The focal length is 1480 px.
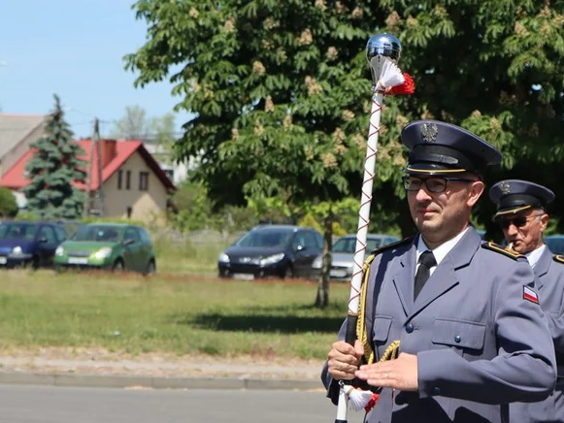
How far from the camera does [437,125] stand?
15.1 ft

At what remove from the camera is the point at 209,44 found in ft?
76.7

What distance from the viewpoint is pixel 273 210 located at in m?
52.7

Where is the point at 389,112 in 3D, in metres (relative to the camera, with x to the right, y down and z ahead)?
(1.66, -1.53, 22.78)

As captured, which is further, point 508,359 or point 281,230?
point 281,230

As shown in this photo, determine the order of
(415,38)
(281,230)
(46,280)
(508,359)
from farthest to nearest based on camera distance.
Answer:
(281,230) → (46,280) → (415,38) → (508,359)

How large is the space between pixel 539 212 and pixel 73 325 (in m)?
17.2

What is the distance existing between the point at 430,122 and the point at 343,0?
19341 millimetres

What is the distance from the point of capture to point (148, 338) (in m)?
21.7

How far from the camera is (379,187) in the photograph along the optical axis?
2410 centimetres

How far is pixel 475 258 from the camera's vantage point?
4.54 metres

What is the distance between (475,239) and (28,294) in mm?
28063

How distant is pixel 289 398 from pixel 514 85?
7608mm

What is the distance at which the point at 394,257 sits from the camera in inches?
185

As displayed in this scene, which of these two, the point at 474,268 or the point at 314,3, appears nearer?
the point at 474,268

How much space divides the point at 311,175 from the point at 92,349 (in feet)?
15.7

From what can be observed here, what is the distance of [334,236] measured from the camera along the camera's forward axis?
55.2 metres

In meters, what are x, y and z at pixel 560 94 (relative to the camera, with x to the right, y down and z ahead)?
(4.31, -1.81, 22.72)

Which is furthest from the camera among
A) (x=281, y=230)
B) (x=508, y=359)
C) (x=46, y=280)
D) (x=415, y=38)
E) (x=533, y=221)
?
(x=281, y=230)

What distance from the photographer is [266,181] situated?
75.5ft

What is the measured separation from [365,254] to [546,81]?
57.2 feet

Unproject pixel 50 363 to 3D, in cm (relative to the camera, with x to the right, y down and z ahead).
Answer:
(-295, 194, 1900)
